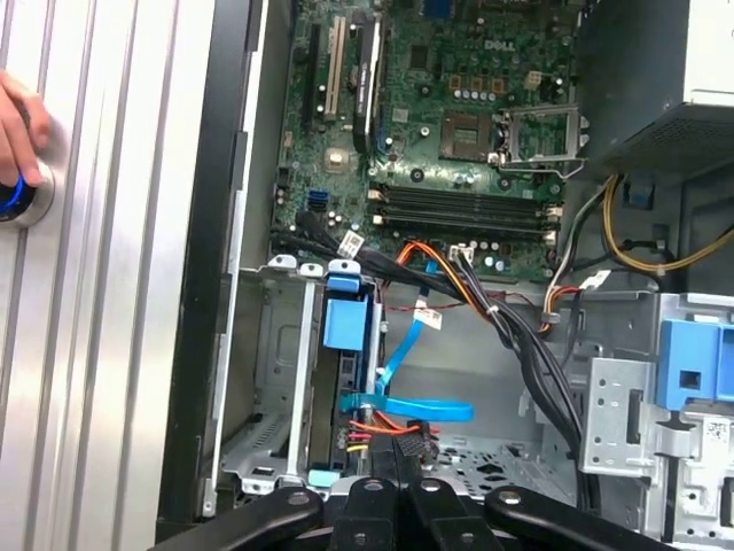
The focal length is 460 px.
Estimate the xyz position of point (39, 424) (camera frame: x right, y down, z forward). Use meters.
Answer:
(-0.296, 0.131, 0.410)

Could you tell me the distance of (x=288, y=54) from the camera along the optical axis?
0.393 metres

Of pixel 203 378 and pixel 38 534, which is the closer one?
pixel 203 378

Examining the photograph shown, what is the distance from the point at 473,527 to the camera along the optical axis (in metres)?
0.094

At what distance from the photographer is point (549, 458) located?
0.365 m

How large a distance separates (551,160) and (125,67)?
0.395m

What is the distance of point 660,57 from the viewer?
0.892 ft

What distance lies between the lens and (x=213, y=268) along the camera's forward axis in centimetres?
23.4

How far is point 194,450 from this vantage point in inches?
9.08

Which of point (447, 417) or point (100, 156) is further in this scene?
point (100, 156)

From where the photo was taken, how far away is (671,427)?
0.235 metres

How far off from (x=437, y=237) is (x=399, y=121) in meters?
0.107

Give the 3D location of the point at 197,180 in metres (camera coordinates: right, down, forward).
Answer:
(-0.086, -0.052, 0.235)

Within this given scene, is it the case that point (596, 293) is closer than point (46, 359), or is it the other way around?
point (596, 293)

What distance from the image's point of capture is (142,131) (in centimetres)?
42.0

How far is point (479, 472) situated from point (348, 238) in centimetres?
20.0

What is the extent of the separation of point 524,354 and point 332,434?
0.139 metres
